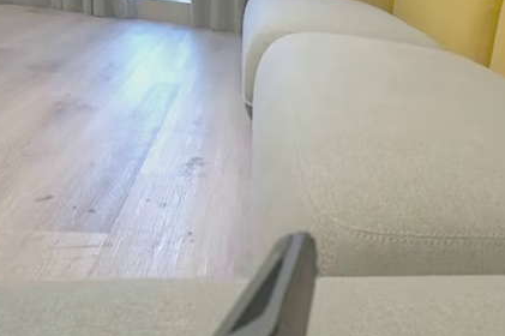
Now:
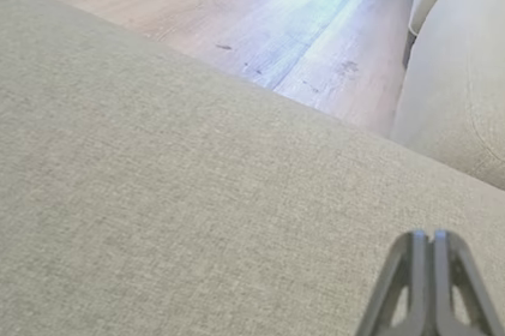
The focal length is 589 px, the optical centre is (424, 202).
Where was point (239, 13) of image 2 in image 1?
[55, 154]
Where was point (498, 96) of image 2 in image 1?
[329, 155]
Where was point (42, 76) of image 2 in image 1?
out of view
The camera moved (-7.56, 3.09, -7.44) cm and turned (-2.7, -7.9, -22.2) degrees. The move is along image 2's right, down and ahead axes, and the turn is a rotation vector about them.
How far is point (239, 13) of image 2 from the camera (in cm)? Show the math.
Same point in image 1: (55, 154)
Lens distortion: too large to triangulate
Estimated depth ~ 153.8 cm
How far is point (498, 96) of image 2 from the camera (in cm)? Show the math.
Same point in image 1: (329, 155)
Lens distortion: small
Corrected for the turn = (329, 155) rotated by (2.7, 7.9, 22.2) degrees = (439, 111)
Disparity in x = 439 - 498 = -59 px
Pixels from centre = 439 - 424 = 15 px
Depth = (focal length * move right - pixels from centre * move ahead) / disparity = (589 * (-7.56) - 15 * (-7.44)) / (-59) = (-4452.84 - (-111.6)) / (-59) = -4341.24 / (-59) = 73.6 cm
